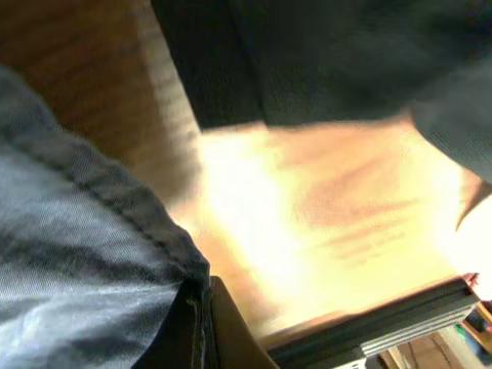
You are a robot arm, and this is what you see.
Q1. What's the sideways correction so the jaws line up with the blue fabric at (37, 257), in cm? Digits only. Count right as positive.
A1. -5.5

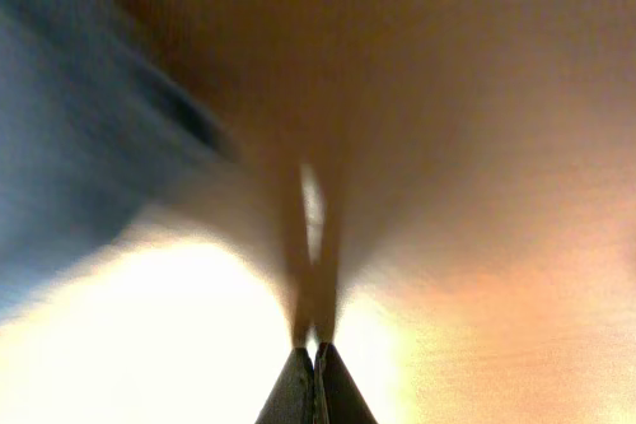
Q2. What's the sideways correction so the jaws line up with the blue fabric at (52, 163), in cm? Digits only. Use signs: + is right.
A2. -4.1

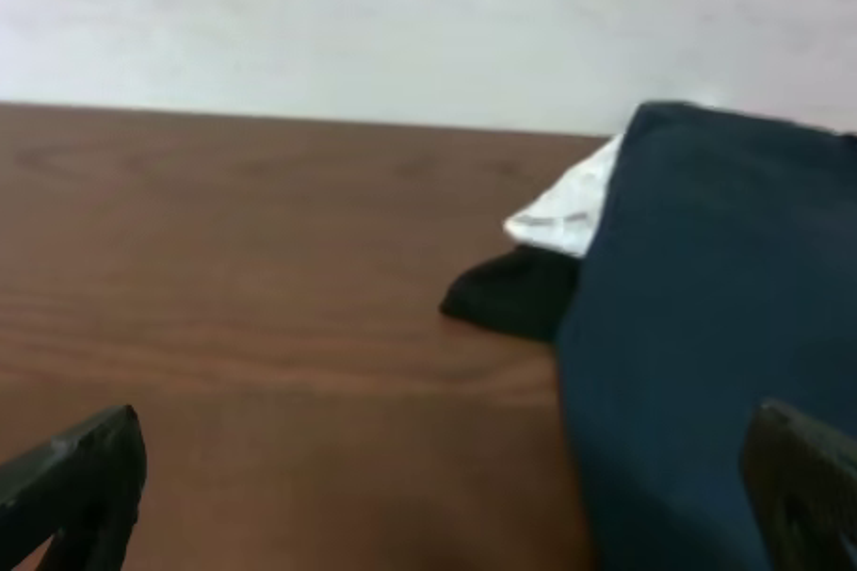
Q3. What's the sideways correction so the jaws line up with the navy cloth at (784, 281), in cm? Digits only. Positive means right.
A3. 22.0

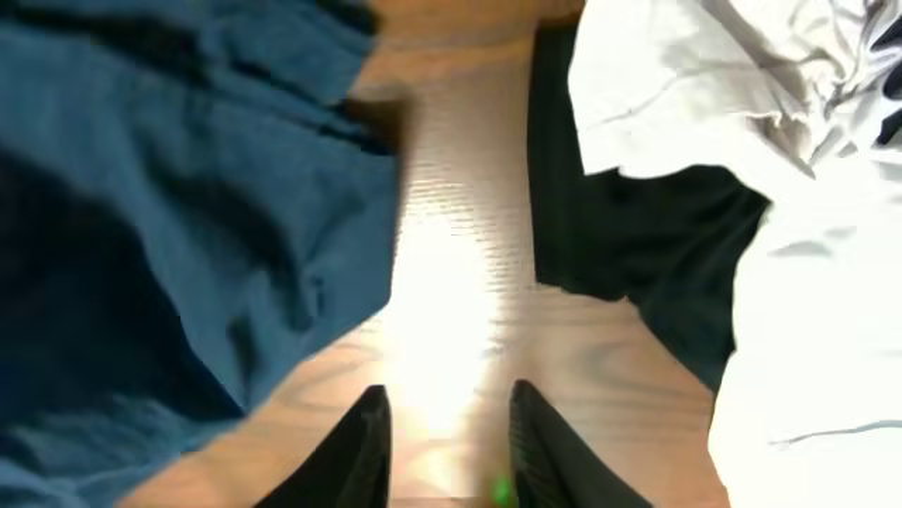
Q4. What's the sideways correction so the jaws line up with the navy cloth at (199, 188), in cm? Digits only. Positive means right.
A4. -15.5

